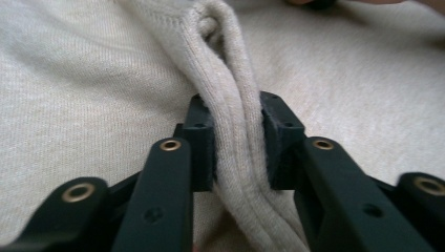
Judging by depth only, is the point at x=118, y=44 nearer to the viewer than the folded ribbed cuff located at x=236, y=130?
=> no
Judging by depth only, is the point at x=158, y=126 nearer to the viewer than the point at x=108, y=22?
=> yes
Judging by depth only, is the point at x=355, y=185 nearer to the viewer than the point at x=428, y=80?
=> yes
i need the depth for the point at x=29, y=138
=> 10.6 centimeters
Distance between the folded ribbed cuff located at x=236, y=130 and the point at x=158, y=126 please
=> 3.8 centimeters
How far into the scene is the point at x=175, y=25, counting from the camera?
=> 10.3 centimeters
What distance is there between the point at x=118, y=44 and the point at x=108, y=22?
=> 2.5 centimeters
